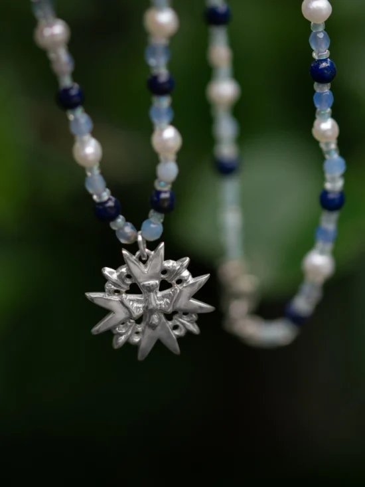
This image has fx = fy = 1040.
Planning a pinch grasp on the star-shaped pendant at (x=150, y=303): how wide is it? Report lengths in cm. Format: JSON
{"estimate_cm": 1.9}

Say the depth of the star-shaped pendant at (x=150, y=303). Report lengths in cm. Format: JSON
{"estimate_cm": 15.5}

What's the depth of the navy blue bead at (x=161, y=84) in this frame? Report lengths in cm. Format: JSON
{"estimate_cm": 15.7}

camera to the pendant bail at (x=142, y=246) distance pls
Report lengths in cm. Format: JSON
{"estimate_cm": 15.4}

What's the camera's distance to the white pearl bead at (x=52, y=34)? Report lengths in cm. Format: JSON
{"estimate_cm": 15.3}

